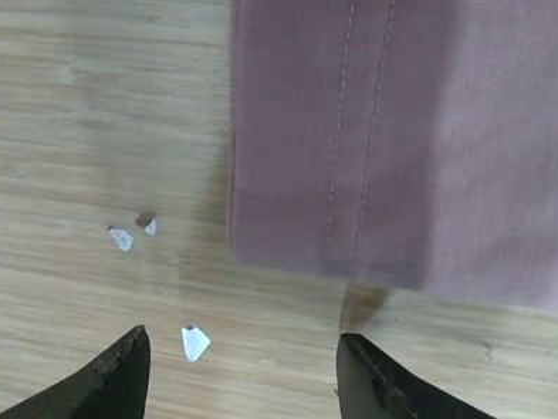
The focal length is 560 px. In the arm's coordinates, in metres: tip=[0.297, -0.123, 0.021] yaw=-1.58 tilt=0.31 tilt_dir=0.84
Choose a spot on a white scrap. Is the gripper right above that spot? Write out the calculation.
White scrap: at (196, 341)
Spot straight below the gripper: (257, 312)
Gap right in the picture ≈ -0.019 m
Gap up in the picture ≈ -0.017 m
Picture right, in the arm's axes = (cos(yaw), sin(yaw)) = (cos(-1.58), sin(-1.58)) = (-0.009, -1.000)
Picture up, in the arm's axes = (-sin(yaw), cos(yaw)) = (1.000, -0.009)
Move = gap right × picture right + gap up × picture up = -0.019 × (-0.009, -1.000) + (-0.017) × (1.000, -0.009) = (-0.017, 0.019) m
Target = tip + move = (0.297, -0.123) + (-0.017, 0.019) = (0.280, -0.104) m
Distance to move = √((-0.017)² + 0.019²) = 0.025 m
Lined up (within 0.02 m)? 0.025 ≥ 0.02, so no
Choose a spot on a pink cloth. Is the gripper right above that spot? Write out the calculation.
Pink cloth: at (474, 111)
Spot straight below the gripper: (257, 312)
Gap right in the picture ≈ 0.044 m
Gap up in the picture ≈ 0.065 m
Picture right, in the arm's axes = (cos(yaw), sin(yaw)) = (cos(-1.58), sin(-1.58)) = (-0.009, -1.000)
Picture up, in the arm's axes = (-sin(yaw), cos(yaw)) = (1.000, -0.009)
Move = gap right × picture right + gap up × picture up = 0.044 × (-0.009, -1.000) + 0.065 × (1.000, -0.009) = (0.065, -0.045) m
Target = tip + move = (0.297, -0.123) + (0.065, -0.045) = (0.362, -0.168) m
Distance to move = √(0.065² + (-0.045)²) = 0.079 m
Lined up (within 0.02 m)? 0.079 ≥ 0.02, so no
